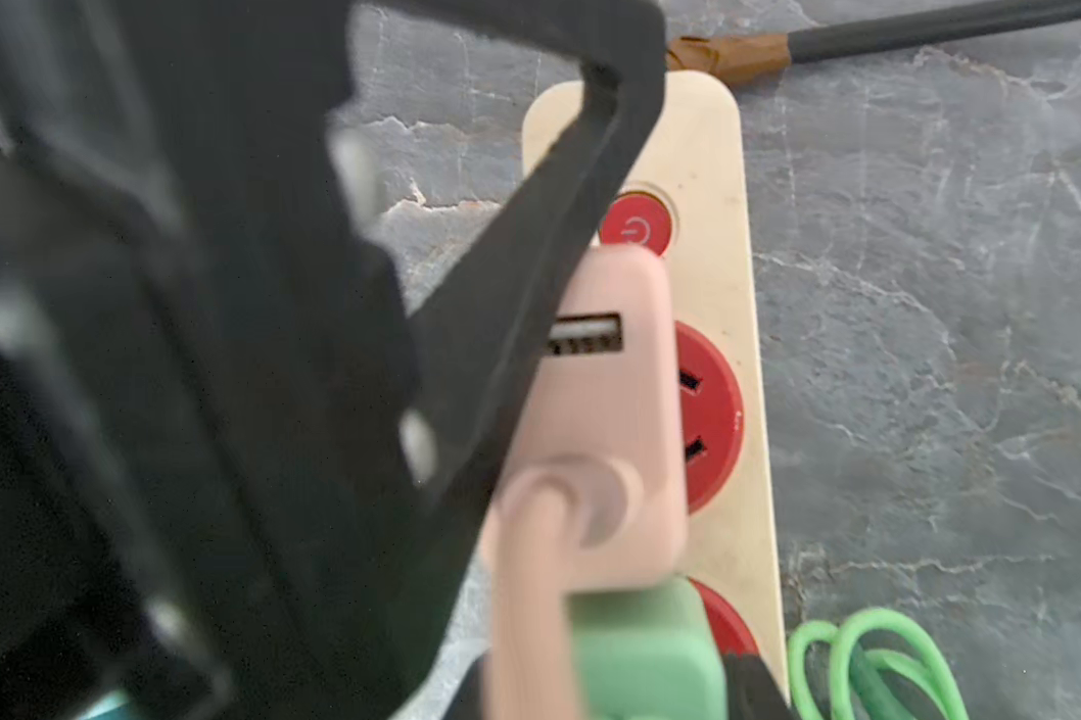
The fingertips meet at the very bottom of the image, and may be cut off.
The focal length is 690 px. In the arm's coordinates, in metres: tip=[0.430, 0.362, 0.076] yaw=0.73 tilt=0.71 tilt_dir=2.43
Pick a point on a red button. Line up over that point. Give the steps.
Red button: at (635, 219)
Where the gripper would land: (620, 690)
Offset right in the picture ≈ -0.001 m
Offset up in the picture ≈ 0.074 m
Picture right, in the arm's axes = (cos(yaw), sin(yaw)) = (cos(0.73), sin(0.73)) = (0.745, 0.667)
Picture up, in the arm's axes = (-sin(yaw), cos(yaw)) = (-0.667, 0.745)
Move = offset right × picture right + offset up × picture up = -0.001 × (0.745, 0.667) + 0.074 × (-0.667, 0.745) = (-0.050, 0.054) m
New position = tip + move = (0.430, 0.362) + (-0.050, 0.054) = (0.380, 0.416) m
Distance to move = √((-0.050)² + 0.054²) = 0.074 m
Lined up before moving (within 0.02 m)? 0.074 ≥ 0.02, so no
